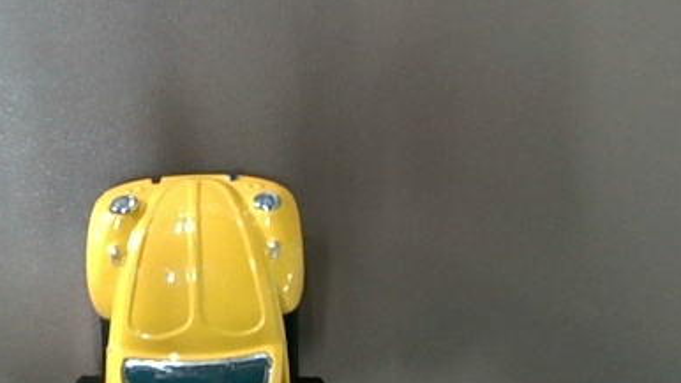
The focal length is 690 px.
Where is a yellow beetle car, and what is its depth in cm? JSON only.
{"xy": [194, 256], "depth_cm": 13.7}
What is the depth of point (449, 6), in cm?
16.7
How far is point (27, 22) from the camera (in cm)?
16.1
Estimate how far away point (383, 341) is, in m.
0.17
